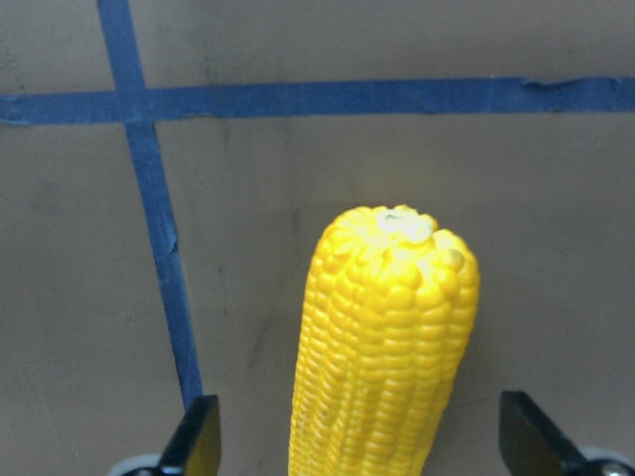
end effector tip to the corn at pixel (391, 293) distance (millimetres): 62
